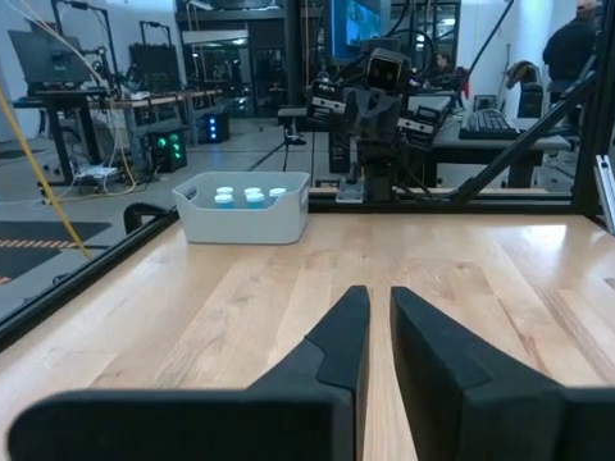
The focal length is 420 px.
Between the spot at (113, 45) and the spot at (214, 145), the lens is nearest to the spot at (113, 45).
From the viewpoint, the spot at (270, 96) is farther than the spot at (30, 186) by approximately 0.7 metres.
Relative to the camera, the spot at (24, 273) sits at a depth of 2.5 metres.
The estimated distance from the spot at (208, 124) to the spot at (270, 96) is 0.9 metres.
